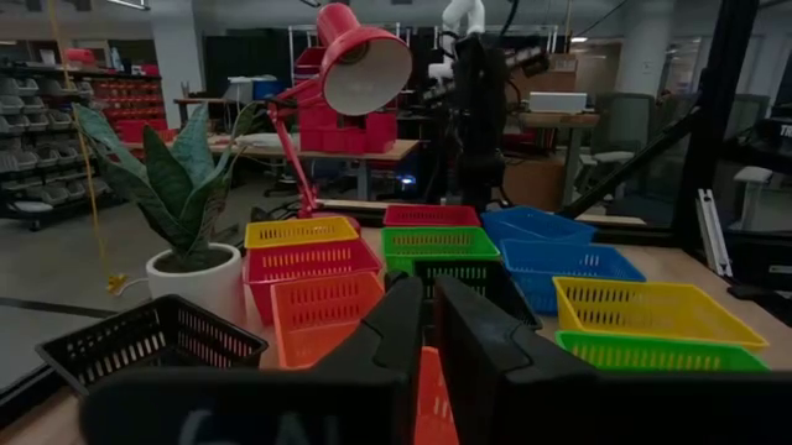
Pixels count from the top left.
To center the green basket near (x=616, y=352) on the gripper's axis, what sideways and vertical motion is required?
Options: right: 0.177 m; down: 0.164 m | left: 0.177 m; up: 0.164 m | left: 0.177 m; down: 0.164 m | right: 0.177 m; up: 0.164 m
right: 0.177 m; down: 0.164 m

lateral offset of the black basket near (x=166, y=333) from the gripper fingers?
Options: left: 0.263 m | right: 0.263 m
left: 0.263 m

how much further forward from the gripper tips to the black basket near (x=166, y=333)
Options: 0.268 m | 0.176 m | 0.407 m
0.268 m

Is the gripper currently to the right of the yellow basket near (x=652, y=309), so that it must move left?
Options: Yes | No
No

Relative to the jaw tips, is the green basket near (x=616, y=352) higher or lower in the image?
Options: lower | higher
lower

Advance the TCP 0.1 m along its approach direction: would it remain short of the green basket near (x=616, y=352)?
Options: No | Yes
Yes

